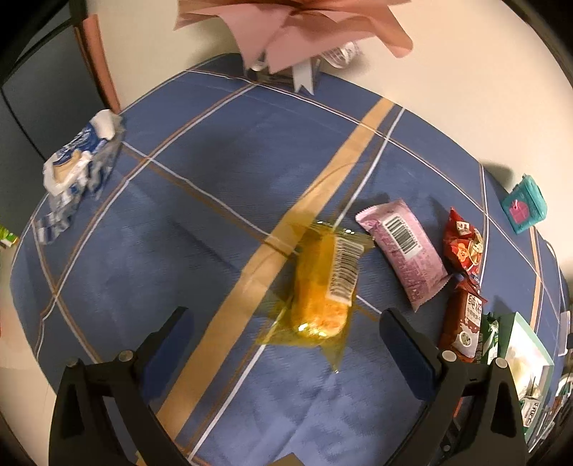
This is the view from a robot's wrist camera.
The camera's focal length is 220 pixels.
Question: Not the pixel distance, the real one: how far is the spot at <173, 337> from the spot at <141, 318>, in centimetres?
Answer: 11.7 centimetres

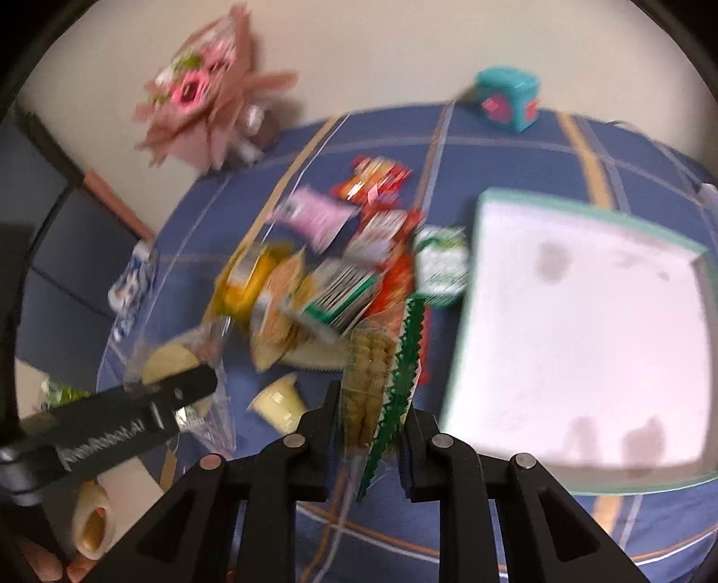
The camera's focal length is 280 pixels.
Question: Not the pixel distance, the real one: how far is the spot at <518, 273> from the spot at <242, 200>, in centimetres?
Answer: 42.7 centimetres

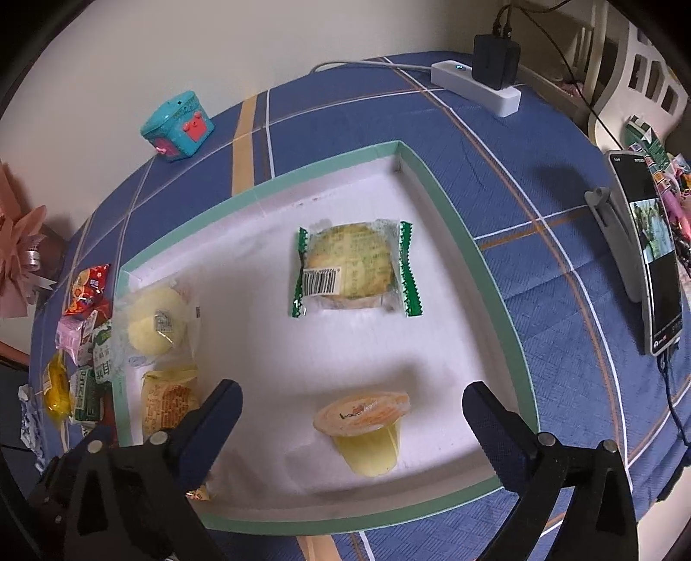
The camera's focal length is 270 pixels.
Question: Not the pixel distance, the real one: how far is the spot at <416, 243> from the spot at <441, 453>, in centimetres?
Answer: 13.3 centimetres

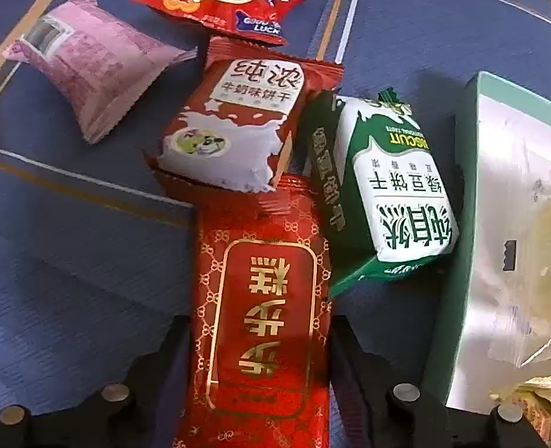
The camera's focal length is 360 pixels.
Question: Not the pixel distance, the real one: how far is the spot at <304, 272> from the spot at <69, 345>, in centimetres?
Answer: 9.5 centimetres

